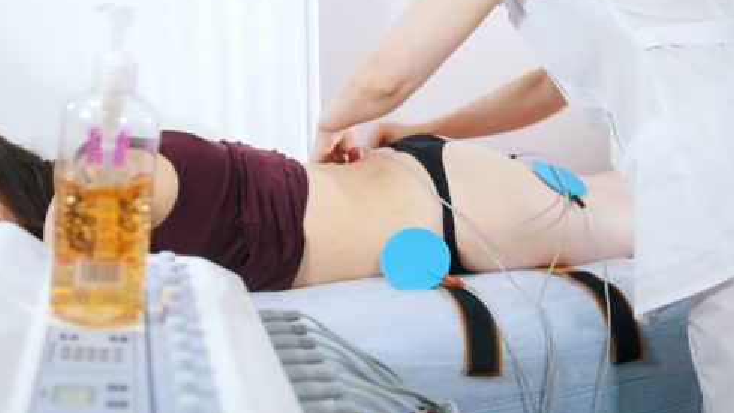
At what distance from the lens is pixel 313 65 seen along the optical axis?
1988 mm

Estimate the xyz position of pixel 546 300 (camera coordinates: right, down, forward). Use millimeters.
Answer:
(265, 139, 1196)

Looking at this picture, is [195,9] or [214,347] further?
[195,9]

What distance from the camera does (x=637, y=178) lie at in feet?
3.58

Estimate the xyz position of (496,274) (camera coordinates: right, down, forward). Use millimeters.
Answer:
(218, 114, 1358)

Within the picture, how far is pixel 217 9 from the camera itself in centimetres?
191

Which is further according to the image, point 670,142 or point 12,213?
point 12,213

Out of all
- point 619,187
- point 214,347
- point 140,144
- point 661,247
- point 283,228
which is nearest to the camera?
point 214,347

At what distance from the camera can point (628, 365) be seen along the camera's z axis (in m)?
1.17

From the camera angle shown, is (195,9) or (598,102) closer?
(598,102)

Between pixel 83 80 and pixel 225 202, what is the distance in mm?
759

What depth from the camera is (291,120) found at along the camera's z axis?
1998 millimetres

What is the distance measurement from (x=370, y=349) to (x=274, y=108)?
1.06 metres

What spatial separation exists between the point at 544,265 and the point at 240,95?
0.88 metres

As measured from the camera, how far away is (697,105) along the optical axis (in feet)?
3.52

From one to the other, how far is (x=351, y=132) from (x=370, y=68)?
0.96ft

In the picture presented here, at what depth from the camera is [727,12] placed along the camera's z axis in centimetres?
117

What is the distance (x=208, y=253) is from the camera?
49.9 inches

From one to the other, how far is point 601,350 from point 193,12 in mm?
1224

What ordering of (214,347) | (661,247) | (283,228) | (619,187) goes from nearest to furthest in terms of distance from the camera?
(214,347) → (661,247) → (283,228) → (619,187)

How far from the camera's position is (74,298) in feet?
1.98

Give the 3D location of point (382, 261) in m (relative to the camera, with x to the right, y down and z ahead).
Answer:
(0.03, 0.09, 1.29)

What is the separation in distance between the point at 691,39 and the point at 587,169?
1.20 m
